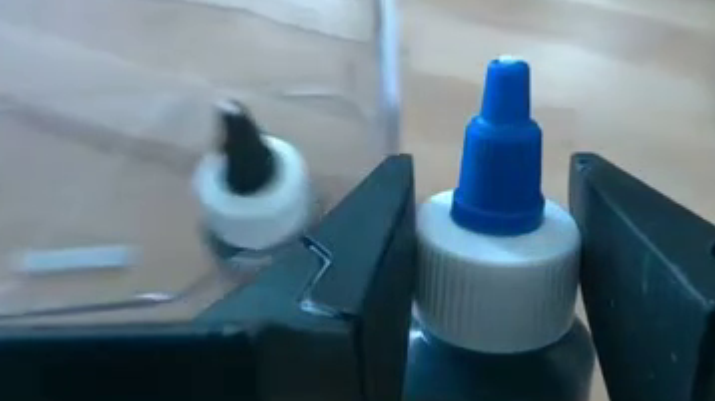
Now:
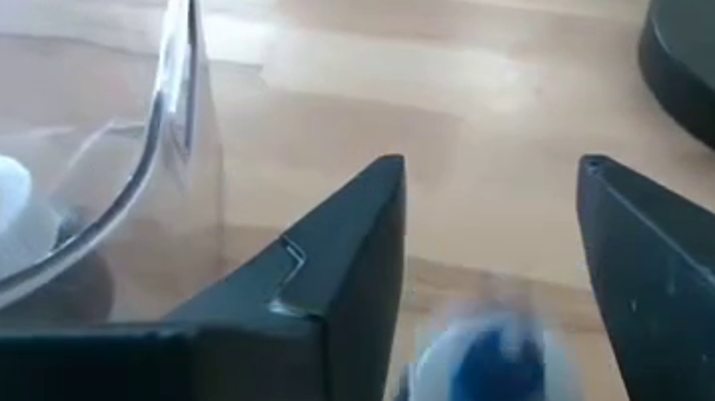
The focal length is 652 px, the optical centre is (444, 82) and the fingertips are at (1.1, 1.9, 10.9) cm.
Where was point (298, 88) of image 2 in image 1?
[436, 73]
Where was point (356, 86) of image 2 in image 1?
[482, 75]
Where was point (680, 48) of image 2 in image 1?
out of view
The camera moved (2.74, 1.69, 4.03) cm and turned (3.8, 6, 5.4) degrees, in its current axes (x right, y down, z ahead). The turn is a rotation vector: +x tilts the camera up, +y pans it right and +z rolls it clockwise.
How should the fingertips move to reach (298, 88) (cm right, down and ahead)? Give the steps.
In image 1: (436, 73)
Lens distortion: small
With the camera's turn undone = (436, 73) rotated by (-3.8, -6, -5.4) degrees = (369, 120)
Parallax in x = 369 - 298 = 71 px
Pixels from centre = 369 - 444 = -75 px
Depth = (focal length · move right - pixels from centre · move ahead) / parallax = (652 · 2.74 - (-75) · 4.03) / 71 = (1786.48 - (-302.25)) / 71 = 2088.73 / 71 = 29.4 cm
Right of the camera = (x - centre x) · depth / focal length = (298 - 444) · 29.4 / 652 = -6.6 cm
Down from the camera = (y - centre y) · depth / focal length = (88 - 82) · 29.4 / 652 = 0.3 cm
From the fingertips = (right, down, depth) - fingertips = (-6.6, 0.3, 29.4) - (1.1, 1.9, 10.9) = (-7.7, -1.6, 18.5) cm
Would closing now pinch that exact spot? no
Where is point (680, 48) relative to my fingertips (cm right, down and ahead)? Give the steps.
In image 1: out of view, so can't triangulate
Depth by eye ≈ 28.3 cm
Right of the camera = (x - centre x) · depth / focal length = (680 - 444) · 28.3 / 652 = 10.2 cm
Down from the camera = (y - centre y) · depth / focal length = (48 - 82) · 28.3 / 652 = -1.5 cm
From the fingertips = (right, down, depth) - fingertips = (10.2, -1.5, 28.3) - (1.1, 1.9, 10.9) = (9.1, -3.4, 17.4) cm
Would closing now pinch that exact spot? no
